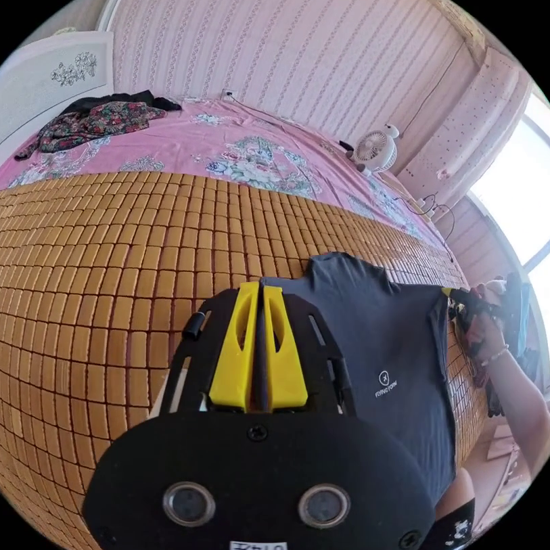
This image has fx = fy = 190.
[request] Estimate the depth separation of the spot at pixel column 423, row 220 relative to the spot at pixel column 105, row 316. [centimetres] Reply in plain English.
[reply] Around 94.2 centimetres deeper.
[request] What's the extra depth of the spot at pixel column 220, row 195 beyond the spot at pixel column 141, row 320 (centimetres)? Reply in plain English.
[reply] By about 20.3 centimetres.
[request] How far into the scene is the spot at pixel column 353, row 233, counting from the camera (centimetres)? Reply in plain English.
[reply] Approximately 54.3 centimetres.
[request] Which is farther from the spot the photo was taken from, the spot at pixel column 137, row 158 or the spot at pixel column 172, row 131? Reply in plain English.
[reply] Probably the spot at pixel column 172, row 131.
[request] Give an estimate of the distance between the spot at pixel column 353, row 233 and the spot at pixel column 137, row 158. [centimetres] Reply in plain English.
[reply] approx 67.4 centimetres
